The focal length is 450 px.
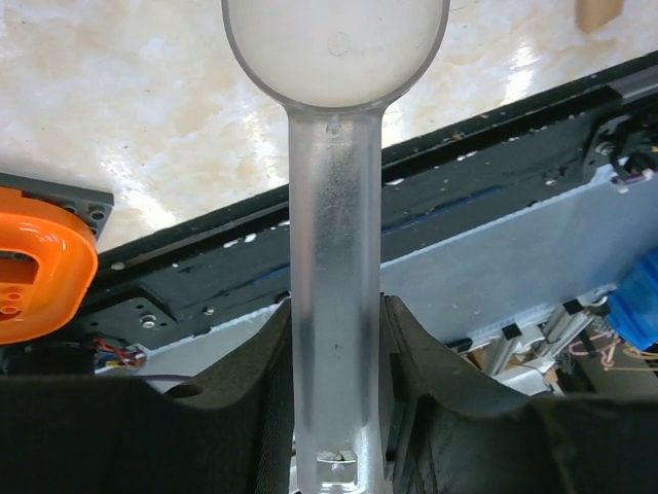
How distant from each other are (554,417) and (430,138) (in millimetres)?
345

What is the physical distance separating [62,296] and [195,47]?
19.1 centimetres

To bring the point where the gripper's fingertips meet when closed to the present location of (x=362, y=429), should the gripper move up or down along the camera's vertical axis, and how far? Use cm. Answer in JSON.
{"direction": "down", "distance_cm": 3.1}

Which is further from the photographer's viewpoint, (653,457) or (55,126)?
(55,126)

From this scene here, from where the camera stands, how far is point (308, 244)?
11.7 cm

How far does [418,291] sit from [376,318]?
16.99 inches

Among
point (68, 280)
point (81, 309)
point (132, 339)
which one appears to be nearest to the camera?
point (68, 280)

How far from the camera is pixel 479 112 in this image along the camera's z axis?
0.328 meters

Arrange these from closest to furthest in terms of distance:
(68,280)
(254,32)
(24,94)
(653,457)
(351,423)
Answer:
1. (653,457)
2. (254,32)
3. (351,423)
4. (24,94)
5. (68,280)

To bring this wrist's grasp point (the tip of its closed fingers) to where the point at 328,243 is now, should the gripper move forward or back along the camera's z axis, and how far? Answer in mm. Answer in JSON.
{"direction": "back", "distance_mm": 33}

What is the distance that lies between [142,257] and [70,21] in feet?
0.614

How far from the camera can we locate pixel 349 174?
0.367 ft

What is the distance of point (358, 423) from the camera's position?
121 millimetres

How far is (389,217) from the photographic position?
0.398 meters

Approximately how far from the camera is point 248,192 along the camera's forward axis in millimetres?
321

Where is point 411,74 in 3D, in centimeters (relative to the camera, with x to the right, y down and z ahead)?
(1.9, -3.9, 10.0)

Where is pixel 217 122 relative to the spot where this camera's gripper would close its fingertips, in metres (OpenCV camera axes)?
(-0.071, -0.093, 0.115)

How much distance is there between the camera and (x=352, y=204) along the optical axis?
4.49 inches

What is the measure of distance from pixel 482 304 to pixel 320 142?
0.601m

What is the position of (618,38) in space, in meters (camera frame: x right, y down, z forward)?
(0.210, -0.151, 0.311)

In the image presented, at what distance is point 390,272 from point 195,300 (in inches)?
7.91

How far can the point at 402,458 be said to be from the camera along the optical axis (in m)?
0.087

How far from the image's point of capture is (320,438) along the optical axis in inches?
4.78

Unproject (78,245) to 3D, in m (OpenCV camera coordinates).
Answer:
(-0.151, -0.001, 0.271)

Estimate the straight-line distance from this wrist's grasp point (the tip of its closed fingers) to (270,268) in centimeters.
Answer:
25.8

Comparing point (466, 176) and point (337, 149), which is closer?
point (337, 149)

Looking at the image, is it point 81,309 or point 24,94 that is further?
point 81,309
